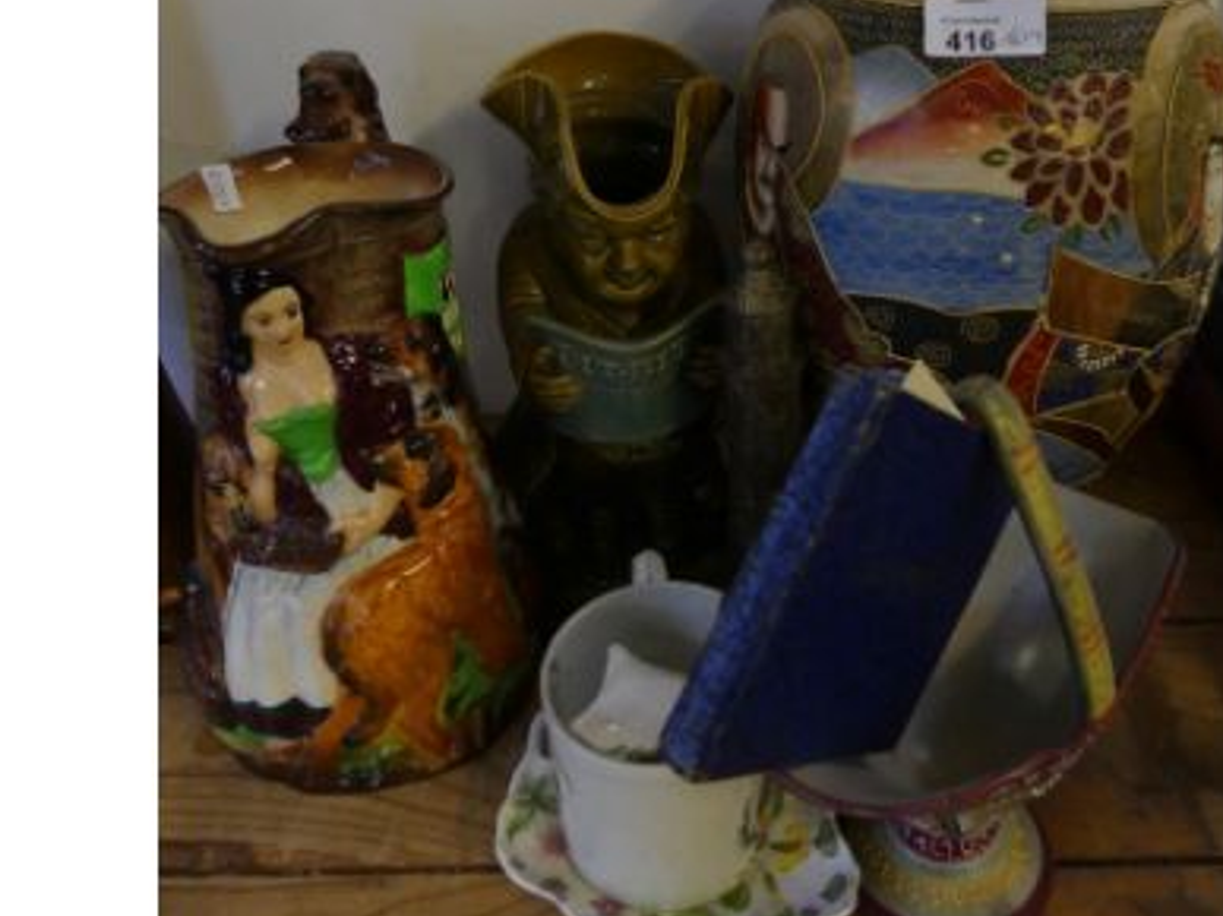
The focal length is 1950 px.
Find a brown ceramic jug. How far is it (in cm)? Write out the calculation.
Position in the image: (339, 472)
Opposite edges: (301, 118), (371, 788)
Apparent size = √((371 - 301)² + (788 - 118)²) = 674 px
True size ≈ 24.5 cm
Depth = focal length × true size / apparent size = 1950 × 24.5 / 674 = 70.9 cm
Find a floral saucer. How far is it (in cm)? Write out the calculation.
Position in the image: (741, 914)
Opposite edges: (494, 841), (854, 895)
Apparent size = √((854 - 494)² + (895 - 841)²) = 364 px
True size ≈ 13.1 cm
Depth = focal length × true size / apparent size = 1950 × 13.1 / 364 = 70.2 cm
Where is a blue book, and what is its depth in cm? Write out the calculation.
Position in the image: (845, 589)
Opposite edges: (731, 775), (949, 415)
Apparent size = √((949 - 731)² + (775 - 415)²) = 421 px
True size ≈ 12.7 cm
Depth = focal length × true size / apparent size = 1950 × 12.7 / 421 = 58.8 cm
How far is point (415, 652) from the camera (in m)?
0.726
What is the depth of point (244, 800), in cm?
75.0
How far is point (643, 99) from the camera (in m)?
0.814
